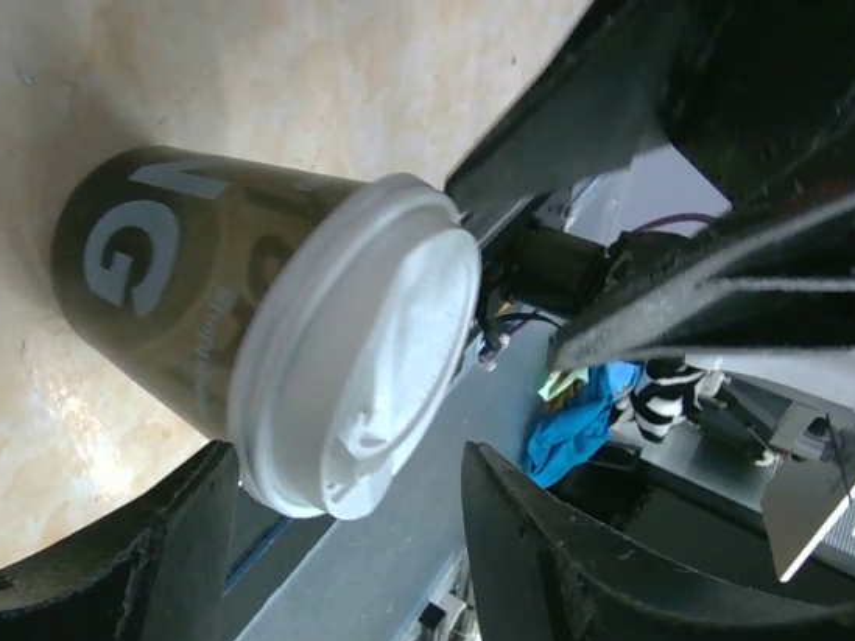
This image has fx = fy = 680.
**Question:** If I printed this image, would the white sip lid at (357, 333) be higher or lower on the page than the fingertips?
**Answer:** In the image, the white sip lid at (357, 333) appears higher than the fingertips.

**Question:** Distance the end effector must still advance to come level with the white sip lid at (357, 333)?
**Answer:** Close to 1.5cm.

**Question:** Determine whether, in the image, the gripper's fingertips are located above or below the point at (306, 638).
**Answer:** The gripper's fingertips appear above the point at (306, 638) in the image.

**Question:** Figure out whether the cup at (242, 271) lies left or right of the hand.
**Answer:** I'm going with left.

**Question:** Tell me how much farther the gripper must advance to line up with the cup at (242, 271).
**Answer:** Around 3.4cm to go.

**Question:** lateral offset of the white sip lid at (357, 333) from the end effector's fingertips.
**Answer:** It's 0.2cm right.

